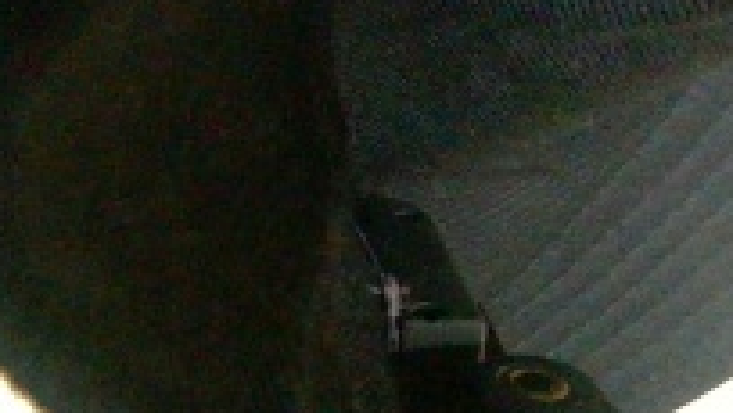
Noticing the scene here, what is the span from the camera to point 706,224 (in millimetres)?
147

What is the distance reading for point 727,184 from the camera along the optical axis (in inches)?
5.61

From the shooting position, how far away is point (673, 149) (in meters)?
0.135

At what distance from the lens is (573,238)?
145 mm

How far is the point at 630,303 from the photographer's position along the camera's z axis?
0.150 m
